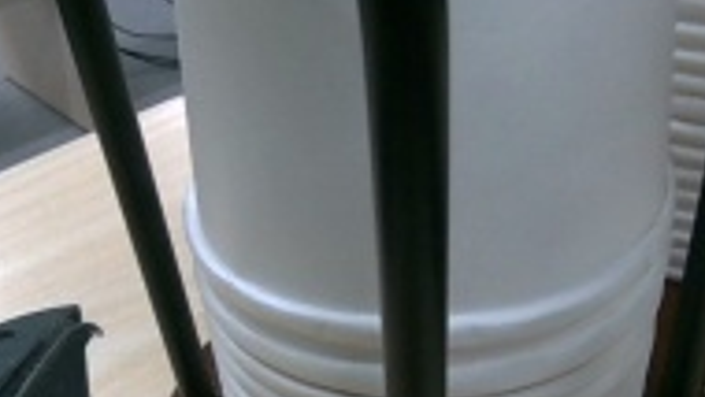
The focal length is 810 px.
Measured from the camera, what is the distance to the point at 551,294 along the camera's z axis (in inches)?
3.98

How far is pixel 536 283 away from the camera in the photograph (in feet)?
0.327

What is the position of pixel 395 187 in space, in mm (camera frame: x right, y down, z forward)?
(4, -1, 68)

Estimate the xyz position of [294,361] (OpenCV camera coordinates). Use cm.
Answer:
(-0.8, 2.2, 10.9)

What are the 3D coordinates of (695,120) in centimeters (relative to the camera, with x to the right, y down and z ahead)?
(6.6, -1.5, 15.9)

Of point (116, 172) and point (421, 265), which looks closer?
point (421, 265)

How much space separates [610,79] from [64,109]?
5.724 ft

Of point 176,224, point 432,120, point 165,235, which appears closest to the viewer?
point 432,120

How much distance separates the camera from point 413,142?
2.58 inches

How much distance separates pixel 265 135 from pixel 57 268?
14.7cm

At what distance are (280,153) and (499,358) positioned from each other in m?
0.038

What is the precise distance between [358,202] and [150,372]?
11.0 centimetres

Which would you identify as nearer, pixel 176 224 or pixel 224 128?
pixel 224 128

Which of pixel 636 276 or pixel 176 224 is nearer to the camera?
pixel 636 276

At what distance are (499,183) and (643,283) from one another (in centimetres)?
3.4

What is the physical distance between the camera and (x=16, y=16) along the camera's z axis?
163.6 cm

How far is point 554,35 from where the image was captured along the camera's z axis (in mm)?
88

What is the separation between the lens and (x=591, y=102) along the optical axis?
9.4 centimetres

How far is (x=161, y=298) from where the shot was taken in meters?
0.140

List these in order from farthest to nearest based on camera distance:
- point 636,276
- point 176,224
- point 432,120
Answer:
point 176,224, point 636,276, point 432,120

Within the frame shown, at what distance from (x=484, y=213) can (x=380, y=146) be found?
30 mm

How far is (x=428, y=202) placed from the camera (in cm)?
6.9

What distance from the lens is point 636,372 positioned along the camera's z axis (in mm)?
121
